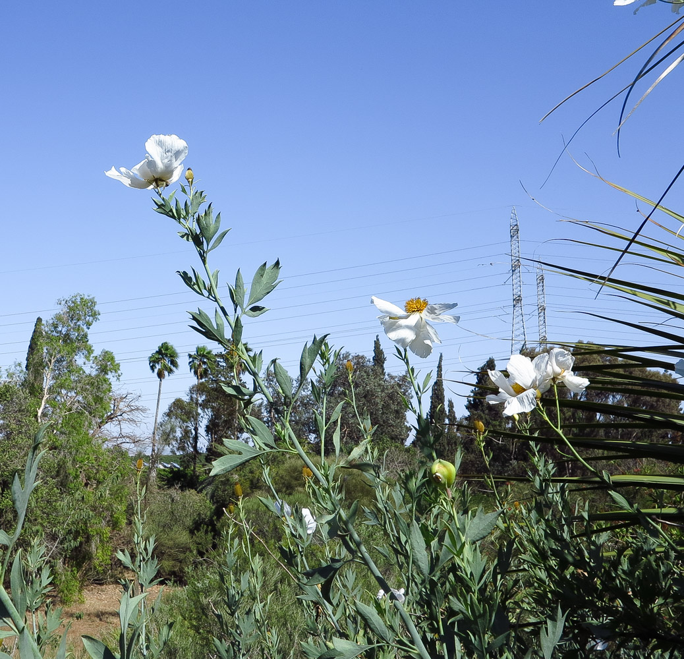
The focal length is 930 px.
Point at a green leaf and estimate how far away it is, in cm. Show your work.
Position in the image: (235, 458)
Edges: (209, 474), (268, 451)
Span in the image = √((268 - 209)² + (474 - 451)²) = 63 px
Real span ≈ 7.5 cm
Depth = focal length · real span / span in the image = 930 · 7.5 / 63 = 110.7 cm
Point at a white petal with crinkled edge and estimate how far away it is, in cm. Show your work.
Position in the image: (127, 178)
Edges: (105, 172), (150, 187)
Span in the image = √((150 - 105)² + (187 - 172)²) = 47 px
Real span ≈ 7.1 cm
Depth = focal length · real span / span in the image = 930 · 7.1 / 47 = 140.5 cm
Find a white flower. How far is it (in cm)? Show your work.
Position in the image: (413, 323)
Edges: (377, 316), (457, 321)
Span in the image = √((457 - 377)² + (321 - 316)²) = 80 px
Real span ≈ 11.7 cm
Depth = focal length · real span / span in the image = 930 · 11.7 / 80 = 136.0 cm
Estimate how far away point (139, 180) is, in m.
1.350
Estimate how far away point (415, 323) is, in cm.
135.1
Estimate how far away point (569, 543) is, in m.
1.387
